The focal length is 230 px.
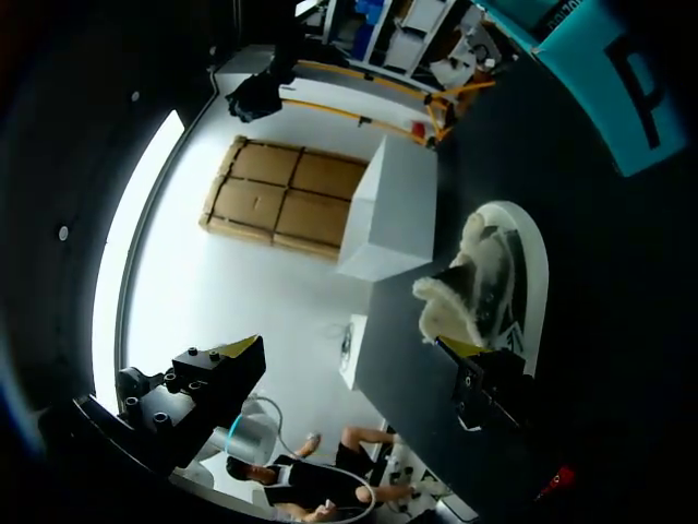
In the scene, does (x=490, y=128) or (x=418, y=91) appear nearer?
(x=490, y=128)

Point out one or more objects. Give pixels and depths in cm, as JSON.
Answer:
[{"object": "white box", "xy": [392, 207], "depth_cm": 44.8}, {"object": "shoe", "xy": [498, 282], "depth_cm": 17.9}]

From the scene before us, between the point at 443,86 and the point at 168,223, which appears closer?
the point at 168,223

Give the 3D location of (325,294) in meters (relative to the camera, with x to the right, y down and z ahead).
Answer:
(-0.175, 0.237, 1.569)

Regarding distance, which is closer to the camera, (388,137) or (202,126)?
(388,137)

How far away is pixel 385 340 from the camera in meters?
0.578

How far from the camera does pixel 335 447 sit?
137.9 cm

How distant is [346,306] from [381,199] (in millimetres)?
1224

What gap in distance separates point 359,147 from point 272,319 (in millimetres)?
1509

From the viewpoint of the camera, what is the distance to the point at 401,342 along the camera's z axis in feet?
1.590

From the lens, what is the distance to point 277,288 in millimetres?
1512

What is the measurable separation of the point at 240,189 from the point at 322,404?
165.9cm

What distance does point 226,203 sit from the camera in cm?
143.4

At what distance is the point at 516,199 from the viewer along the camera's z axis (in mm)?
243

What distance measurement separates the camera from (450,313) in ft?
0.745

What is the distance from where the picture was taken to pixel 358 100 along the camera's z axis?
177.3 cm

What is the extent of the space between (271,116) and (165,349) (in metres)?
2.148

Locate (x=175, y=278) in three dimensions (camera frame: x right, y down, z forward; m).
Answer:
(-1.303, 0.143, 1.345)
